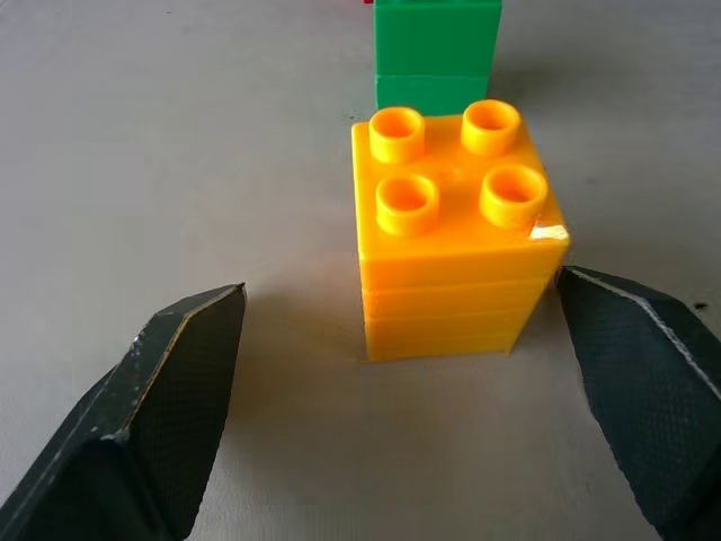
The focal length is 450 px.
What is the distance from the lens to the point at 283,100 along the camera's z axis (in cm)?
14.5

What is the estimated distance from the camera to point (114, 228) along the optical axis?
0.12 metres

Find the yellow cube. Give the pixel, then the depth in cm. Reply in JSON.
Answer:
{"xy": [456, 237], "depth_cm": 7.0}

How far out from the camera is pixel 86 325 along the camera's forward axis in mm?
102

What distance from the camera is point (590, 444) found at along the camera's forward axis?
0.08 meters

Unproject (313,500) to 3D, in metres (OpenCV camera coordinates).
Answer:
(-0.009, 0.042, 0.081)

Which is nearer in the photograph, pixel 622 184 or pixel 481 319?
pixel 481 319

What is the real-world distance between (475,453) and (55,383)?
89mm

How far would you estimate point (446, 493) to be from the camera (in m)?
0.08

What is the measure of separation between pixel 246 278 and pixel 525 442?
71 millimetres

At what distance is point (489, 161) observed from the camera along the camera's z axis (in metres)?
0.08

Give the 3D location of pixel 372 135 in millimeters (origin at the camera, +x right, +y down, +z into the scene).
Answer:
(2, -24, 77)

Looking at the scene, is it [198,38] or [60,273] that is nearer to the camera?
[60,273]

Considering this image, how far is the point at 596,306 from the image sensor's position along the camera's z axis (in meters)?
0.08

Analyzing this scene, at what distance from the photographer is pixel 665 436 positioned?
64mm

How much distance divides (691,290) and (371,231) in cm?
7.7

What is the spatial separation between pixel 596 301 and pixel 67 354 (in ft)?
0.37

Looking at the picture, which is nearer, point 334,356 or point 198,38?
point 334,356
